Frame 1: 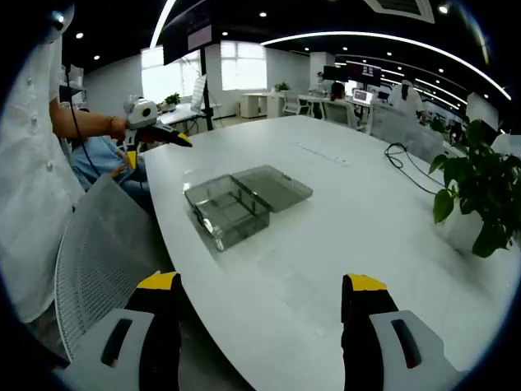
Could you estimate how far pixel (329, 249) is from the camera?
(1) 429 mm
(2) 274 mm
(2) 274 mm
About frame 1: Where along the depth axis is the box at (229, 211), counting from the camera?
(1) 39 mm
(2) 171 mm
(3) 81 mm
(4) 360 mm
(4) 360 mm
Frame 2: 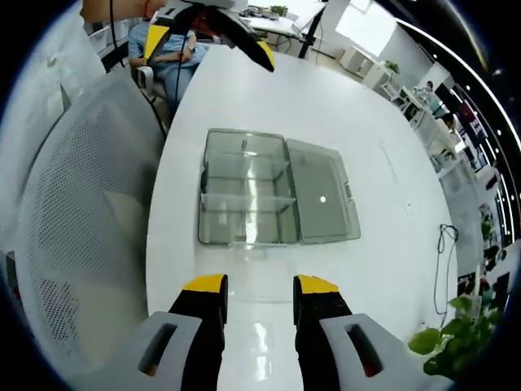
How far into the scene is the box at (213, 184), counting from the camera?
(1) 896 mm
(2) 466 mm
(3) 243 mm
(3) 243 mm
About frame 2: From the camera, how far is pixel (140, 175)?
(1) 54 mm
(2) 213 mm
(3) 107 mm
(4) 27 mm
(2) 213 mm
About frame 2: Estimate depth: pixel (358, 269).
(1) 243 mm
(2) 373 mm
(1) 243 mm
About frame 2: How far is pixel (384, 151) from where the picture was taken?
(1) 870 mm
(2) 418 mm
(2) 418 mm
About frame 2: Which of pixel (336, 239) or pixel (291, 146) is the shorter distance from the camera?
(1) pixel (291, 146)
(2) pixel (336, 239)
(2) pixel (336, 239)
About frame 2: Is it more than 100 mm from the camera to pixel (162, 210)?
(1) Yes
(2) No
(1) Yes
